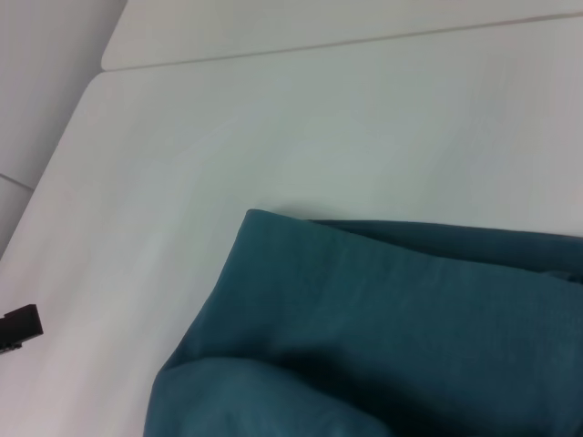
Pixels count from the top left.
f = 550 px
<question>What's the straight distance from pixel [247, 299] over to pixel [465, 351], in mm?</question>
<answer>Approximately 159mm</answer>
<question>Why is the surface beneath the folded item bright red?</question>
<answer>It is not red; it is whitish.</answer>
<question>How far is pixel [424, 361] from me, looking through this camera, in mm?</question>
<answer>Approximately 299mm</answer>
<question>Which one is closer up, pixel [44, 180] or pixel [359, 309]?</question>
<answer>Pixel [359, 309]</answer>
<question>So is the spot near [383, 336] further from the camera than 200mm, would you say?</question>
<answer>Yes</answer>
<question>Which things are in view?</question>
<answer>A teal cloth, a pale panelled surface and a small black object at the left edge.</answer>
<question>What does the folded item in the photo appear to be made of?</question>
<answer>It appears to be made of a soft woven or knitted fabric.</answer>
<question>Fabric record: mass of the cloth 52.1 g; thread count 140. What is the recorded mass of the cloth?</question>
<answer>52.1 g</answer>
